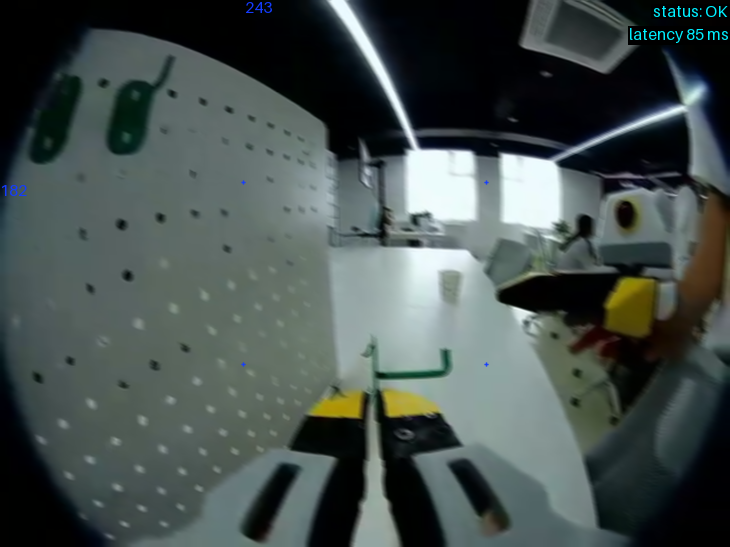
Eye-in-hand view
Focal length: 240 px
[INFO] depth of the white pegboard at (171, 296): 104 mm
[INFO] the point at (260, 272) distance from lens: 184 mm
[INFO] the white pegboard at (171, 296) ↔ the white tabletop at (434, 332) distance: 491 mm
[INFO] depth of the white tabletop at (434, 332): 509 mm
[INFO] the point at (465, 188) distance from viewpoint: 4867 mm
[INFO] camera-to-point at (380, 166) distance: 1921 mm
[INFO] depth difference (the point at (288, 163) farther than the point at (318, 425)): 130 mm
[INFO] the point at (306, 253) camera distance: 254 mm
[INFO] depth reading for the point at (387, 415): 77 mm
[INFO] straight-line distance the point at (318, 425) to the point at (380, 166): 2110 mm
